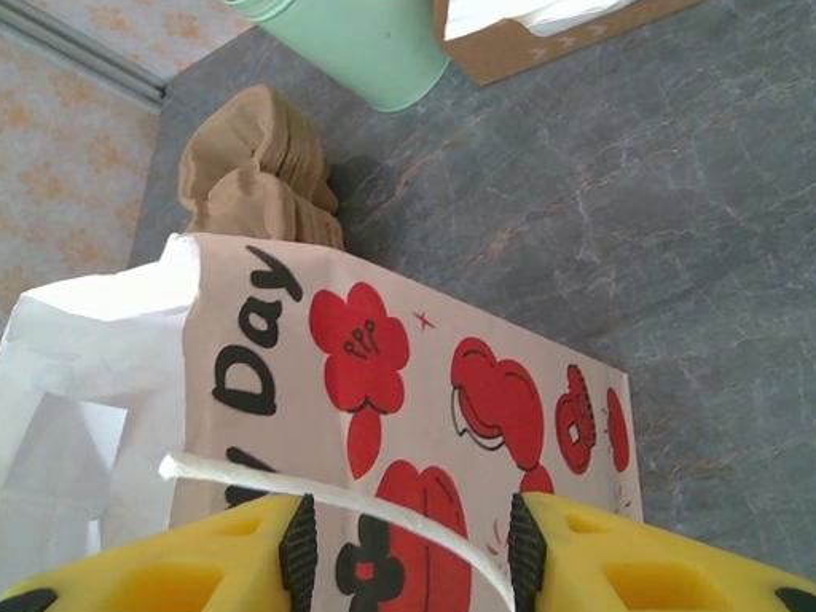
Q1. Identify whether the paper bag at <337, 372> is left or right of the gripper in the image.
A1. left

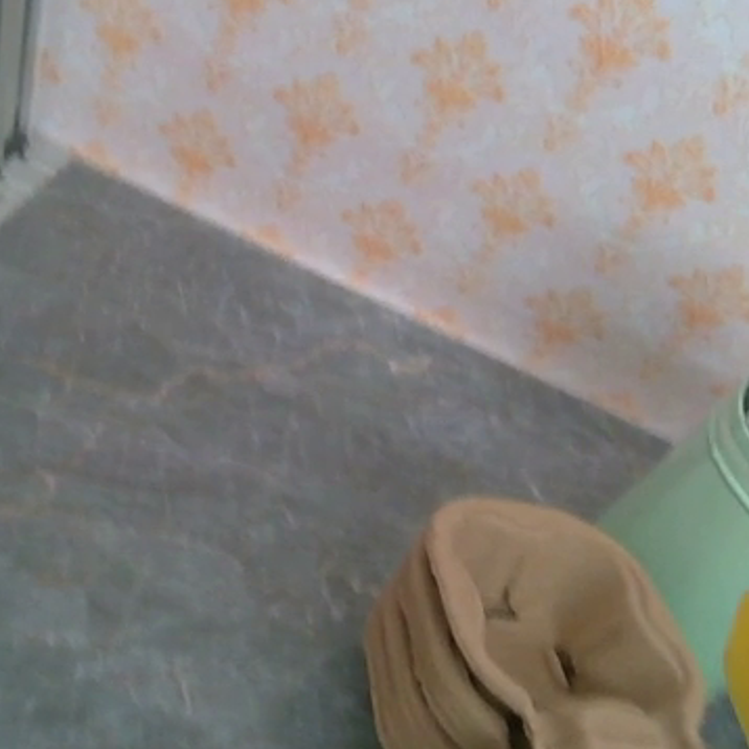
Q2. Identify whether the green cup at <716, 526> is left or right of the gripper in the image.
A2. right

